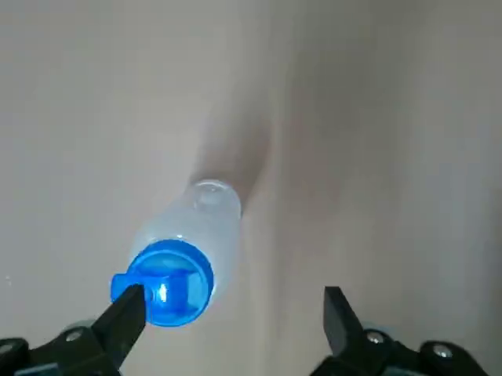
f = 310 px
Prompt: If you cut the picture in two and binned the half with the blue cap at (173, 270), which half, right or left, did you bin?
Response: left

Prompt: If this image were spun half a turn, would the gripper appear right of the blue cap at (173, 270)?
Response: no

